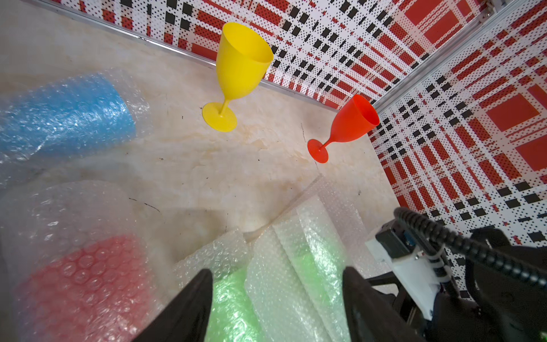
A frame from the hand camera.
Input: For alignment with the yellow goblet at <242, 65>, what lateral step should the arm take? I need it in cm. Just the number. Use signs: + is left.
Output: 5.1
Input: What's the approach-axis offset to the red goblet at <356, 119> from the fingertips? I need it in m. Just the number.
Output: 0.352
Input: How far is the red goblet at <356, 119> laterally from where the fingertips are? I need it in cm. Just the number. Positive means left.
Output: -17.2
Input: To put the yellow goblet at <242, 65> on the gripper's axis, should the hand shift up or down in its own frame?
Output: up
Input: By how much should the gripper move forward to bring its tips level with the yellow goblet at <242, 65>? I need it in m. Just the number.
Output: 0.262
